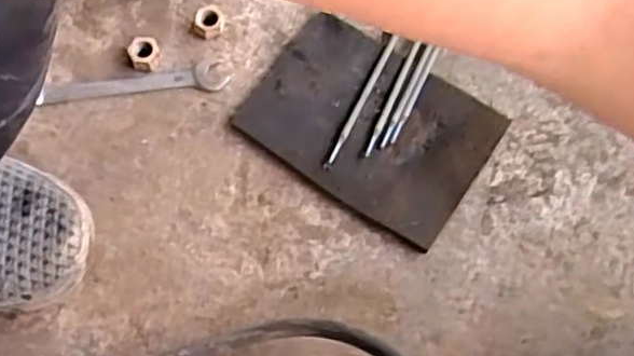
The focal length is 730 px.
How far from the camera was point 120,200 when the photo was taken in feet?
1.709

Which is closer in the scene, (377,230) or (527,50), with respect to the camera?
(527,50)

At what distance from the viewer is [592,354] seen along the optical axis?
0.501 m

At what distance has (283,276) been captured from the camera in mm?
514

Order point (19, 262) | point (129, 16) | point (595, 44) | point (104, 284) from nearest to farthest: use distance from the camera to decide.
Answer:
point (595, 44), point (19, 262), point (104, 284), point (129, 16)

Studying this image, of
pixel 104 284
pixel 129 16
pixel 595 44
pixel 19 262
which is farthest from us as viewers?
pixel 129 16

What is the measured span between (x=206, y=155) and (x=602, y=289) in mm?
298

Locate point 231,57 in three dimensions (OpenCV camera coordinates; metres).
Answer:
(-0.065, -0.092, 0.559)

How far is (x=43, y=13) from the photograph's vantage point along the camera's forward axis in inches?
7.19

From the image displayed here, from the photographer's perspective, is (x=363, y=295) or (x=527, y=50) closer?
(x=527, y=50)

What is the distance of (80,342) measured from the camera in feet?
1.600

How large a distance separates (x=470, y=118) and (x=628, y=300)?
169 mm

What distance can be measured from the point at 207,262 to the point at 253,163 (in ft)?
0.261

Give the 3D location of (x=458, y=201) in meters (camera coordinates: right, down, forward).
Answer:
(0.101, 0.017, 0.525)

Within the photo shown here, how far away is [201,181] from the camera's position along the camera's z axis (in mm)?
532

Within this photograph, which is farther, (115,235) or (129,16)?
(129,16)

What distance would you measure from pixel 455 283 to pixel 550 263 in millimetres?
70

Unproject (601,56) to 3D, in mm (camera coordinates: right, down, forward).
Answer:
(49, -21, 126)

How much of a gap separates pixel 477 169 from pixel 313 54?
0.492 feet

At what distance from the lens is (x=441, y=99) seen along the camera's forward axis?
1.802ft

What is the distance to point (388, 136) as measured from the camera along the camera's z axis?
1.764ft

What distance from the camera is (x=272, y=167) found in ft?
1.756

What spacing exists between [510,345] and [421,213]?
10.9cm
